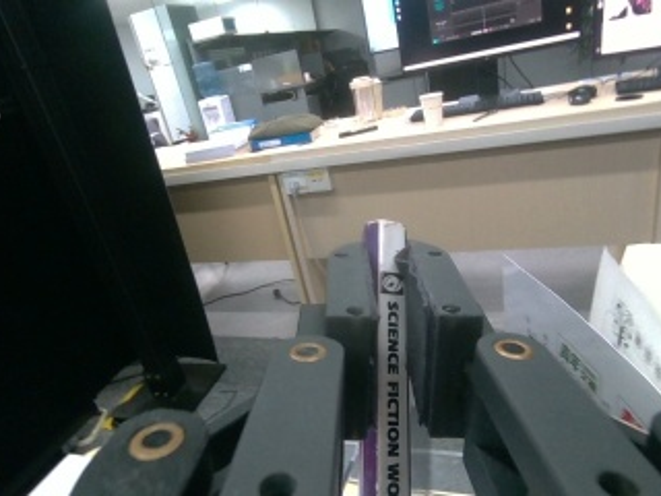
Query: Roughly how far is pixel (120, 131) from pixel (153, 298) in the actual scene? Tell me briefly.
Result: The 3D distance between pixel (120, 131) and pixel (153, 298) comes to 1.7 feet.
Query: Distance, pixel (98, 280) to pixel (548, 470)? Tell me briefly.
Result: The Euclidean distance from pixel (98, 280) to pixel (548, 470) measures 5.5 feet.
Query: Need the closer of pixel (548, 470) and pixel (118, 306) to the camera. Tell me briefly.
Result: Of pixel (548, 470) and pixel (118, 306), the lower depth value goes to pixel (548, 470).
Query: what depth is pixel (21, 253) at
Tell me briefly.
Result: Pixel (21, 253) has a depth from the camera of 4.2 feet.
